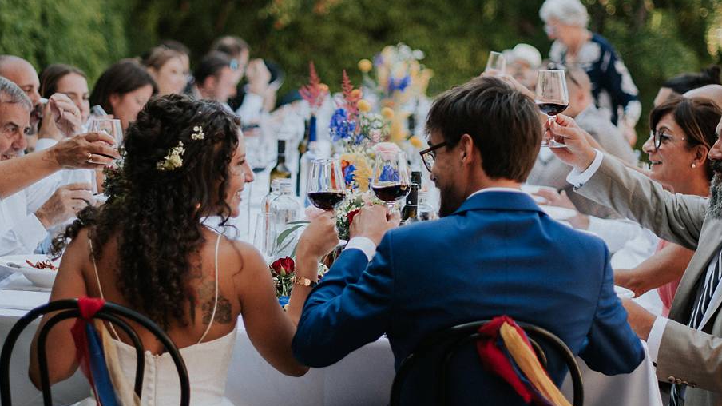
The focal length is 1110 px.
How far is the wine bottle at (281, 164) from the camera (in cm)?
469.5
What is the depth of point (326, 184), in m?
2.807
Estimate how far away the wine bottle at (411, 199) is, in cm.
354.6
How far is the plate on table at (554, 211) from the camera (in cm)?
405.9
